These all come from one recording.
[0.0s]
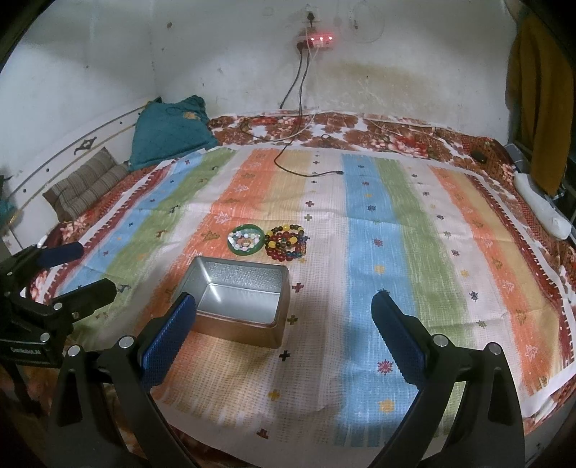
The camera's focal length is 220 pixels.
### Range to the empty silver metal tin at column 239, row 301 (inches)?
13 in

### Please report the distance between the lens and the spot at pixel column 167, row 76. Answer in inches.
36 in

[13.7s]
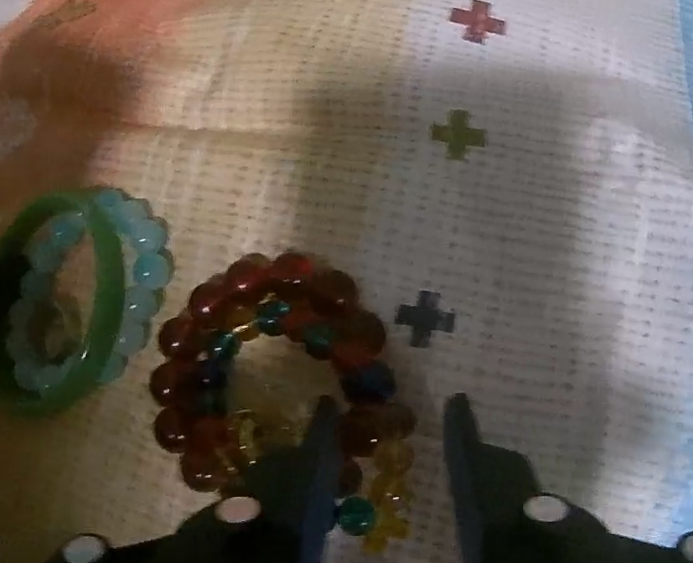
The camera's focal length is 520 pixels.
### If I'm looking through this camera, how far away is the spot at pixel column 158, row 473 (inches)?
5 in

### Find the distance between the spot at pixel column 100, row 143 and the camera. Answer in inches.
7 in

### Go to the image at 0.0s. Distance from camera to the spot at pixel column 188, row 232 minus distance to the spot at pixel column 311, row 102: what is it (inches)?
-20 in

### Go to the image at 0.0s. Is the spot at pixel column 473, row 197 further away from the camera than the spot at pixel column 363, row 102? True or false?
false

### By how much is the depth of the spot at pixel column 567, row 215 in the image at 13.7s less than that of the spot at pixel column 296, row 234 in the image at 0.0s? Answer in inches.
11 in

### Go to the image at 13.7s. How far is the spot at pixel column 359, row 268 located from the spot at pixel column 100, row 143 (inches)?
4 in

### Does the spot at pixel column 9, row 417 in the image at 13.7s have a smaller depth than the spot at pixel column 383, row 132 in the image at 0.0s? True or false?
true

